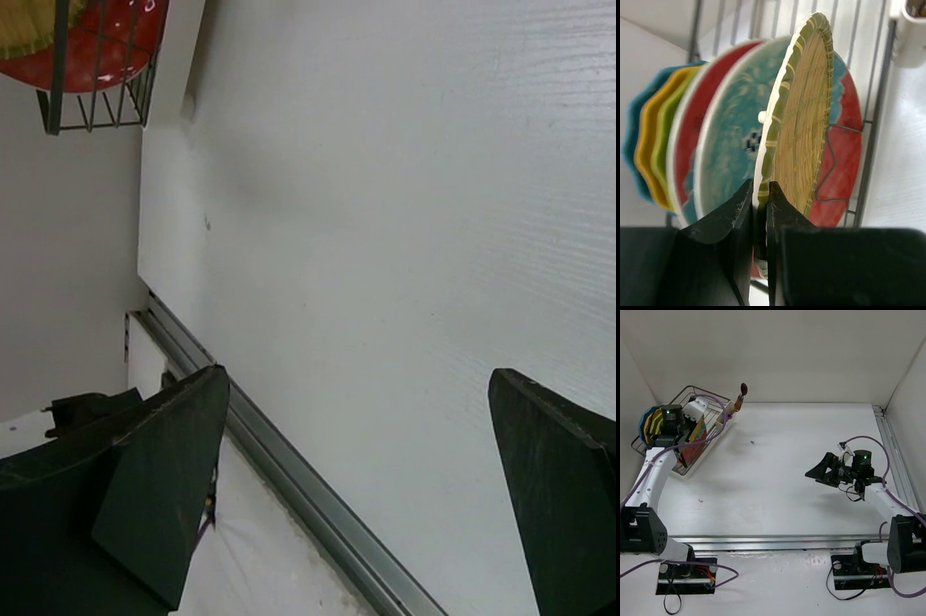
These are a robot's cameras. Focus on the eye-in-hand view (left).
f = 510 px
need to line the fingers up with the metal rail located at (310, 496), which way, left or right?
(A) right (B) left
B
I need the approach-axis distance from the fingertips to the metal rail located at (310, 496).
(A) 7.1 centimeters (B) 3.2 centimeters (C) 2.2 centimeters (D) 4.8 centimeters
A
